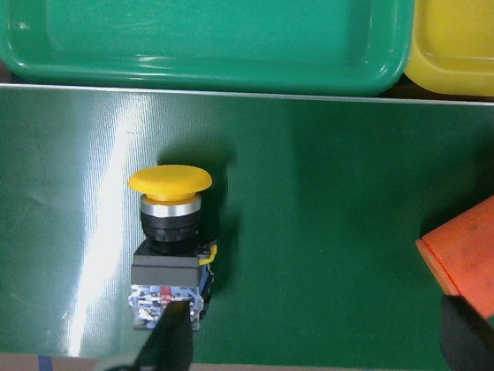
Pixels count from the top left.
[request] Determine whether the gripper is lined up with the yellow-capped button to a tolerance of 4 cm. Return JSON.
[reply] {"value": false}
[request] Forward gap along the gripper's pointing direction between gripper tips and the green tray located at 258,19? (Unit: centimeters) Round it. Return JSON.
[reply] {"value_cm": 12}
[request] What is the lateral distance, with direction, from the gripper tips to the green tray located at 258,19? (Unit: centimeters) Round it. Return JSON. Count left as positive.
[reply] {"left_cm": 3}
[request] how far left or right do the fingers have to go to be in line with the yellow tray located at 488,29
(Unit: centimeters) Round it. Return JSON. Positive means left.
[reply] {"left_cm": -12}
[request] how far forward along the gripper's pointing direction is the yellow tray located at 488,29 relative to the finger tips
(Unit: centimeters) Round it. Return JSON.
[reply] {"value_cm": 12}
